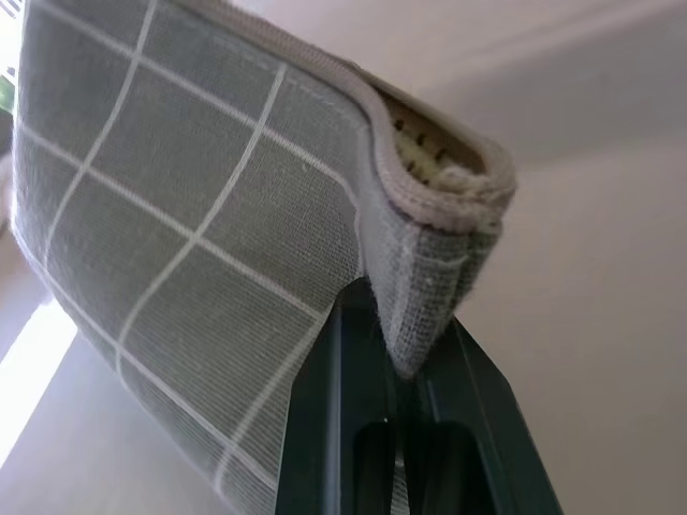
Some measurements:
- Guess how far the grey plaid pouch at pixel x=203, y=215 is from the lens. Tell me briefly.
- Depth: 0.118 metres.
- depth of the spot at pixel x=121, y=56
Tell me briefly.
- Somewhere near 0.128 metres.
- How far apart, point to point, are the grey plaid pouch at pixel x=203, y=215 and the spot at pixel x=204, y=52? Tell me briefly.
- About 0.044 metres, straight-line.
